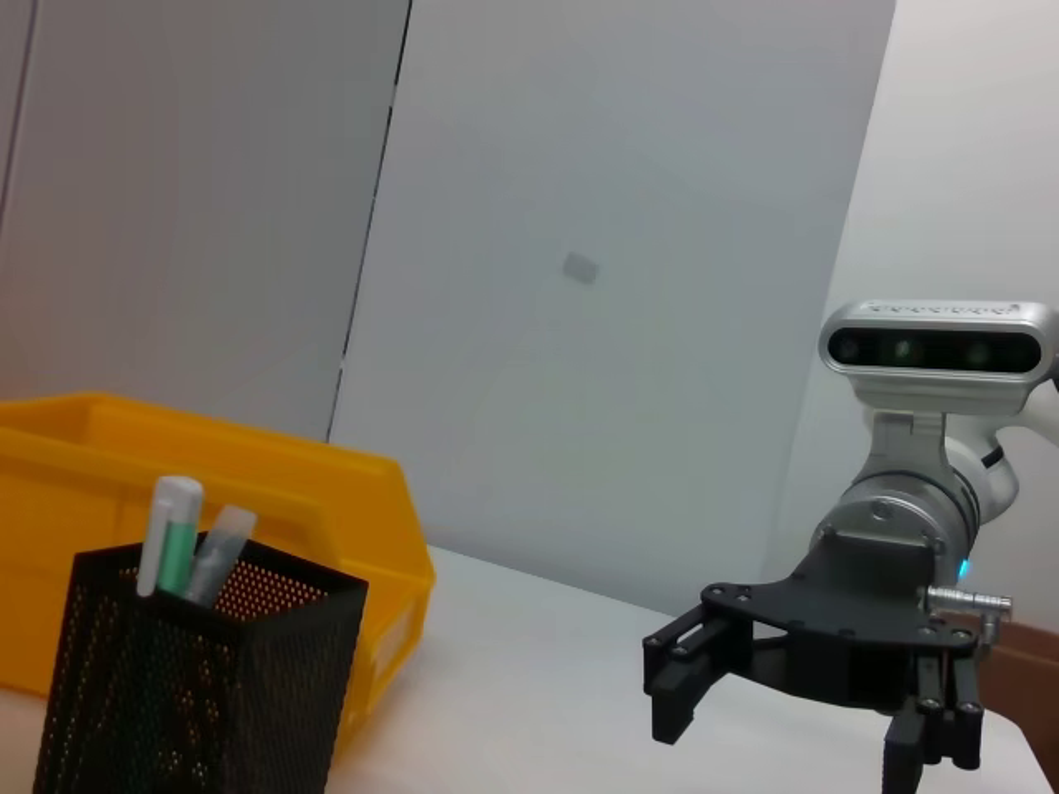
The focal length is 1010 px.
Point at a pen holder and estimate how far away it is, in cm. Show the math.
Pixel: (177, 695)
Endpoints: (55, 668), (349, 668)
Apparent size = 349 - 55 = 294 px
Real size: about 9.7 cm
Depth = focal length * real size / apparent size = 1010 * 9.7 / 294 = 33.3 cm
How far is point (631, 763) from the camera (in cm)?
53.0
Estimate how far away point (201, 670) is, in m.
0.313
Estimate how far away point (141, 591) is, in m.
0.320
